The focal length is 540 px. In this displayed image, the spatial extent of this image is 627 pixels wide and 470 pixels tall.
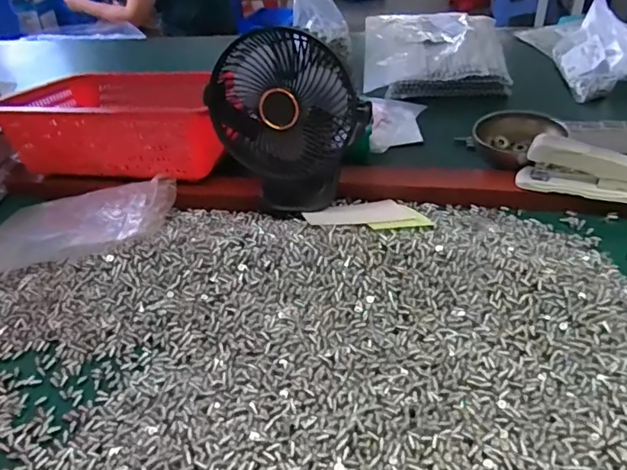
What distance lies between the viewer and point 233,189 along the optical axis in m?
0.646

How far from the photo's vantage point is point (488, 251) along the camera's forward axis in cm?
49.3

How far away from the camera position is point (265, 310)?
47.2cm

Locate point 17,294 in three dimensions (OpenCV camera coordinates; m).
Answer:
(-0.293, 0.059, 0.531)

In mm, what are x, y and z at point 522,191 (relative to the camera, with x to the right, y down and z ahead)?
(233, -49, 599)

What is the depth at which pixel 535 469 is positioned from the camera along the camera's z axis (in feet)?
1.181

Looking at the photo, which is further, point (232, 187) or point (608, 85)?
point (608, 85)

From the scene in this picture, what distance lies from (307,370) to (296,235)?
143 mm

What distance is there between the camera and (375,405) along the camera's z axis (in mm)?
399

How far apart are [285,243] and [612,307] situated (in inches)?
11.52

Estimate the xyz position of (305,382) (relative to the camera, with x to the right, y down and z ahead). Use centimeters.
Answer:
(-0.6, 11.4, 41.5)

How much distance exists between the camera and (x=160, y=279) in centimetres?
51.3

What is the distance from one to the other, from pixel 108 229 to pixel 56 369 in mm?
140

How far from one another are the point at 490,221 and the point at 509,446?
25.9 cm

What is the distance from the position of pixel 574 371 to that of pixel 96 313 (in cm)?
41.7

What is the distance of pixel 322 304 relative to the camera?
1.579 feet

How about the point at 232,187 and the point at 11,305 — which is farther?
the point at 232,187

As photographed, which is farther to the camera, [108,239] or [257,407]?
[108,239]

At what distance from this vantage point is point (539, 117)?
656 millimetres

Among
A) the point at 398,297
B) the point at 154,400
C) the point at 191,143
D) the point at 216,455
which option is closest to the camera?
the point at 216,455

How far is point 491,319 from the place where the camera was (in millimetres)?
452

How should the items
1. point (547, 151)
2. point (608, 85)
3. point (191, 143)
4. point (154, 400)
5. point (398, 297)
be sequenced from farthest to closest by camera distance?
point (608, 85) → point (191, 143) → point (547, 151) → point (398, 297) → point (154, 400)

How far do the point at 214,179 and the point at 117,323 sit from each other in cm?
22.2
